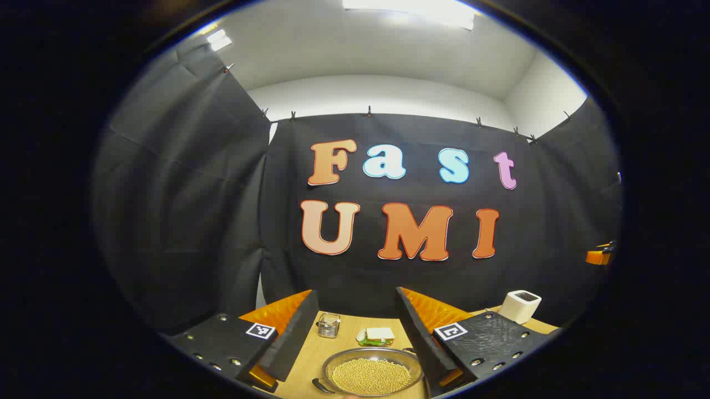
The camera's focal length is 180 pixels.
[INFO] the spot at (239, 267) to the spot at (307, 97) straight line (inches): 58.3
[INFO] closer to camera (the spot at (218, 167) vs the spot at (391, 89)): spot at (218, 167)
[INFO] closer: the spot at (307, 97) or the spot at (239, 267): spot at (239, 267)
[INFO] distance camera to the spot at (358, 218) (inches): 33.6
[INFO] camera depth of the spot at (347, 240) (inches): 33.3
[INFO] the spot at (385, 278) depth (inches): 30.7
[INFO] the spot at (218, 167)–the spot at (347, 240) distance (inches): 30.1
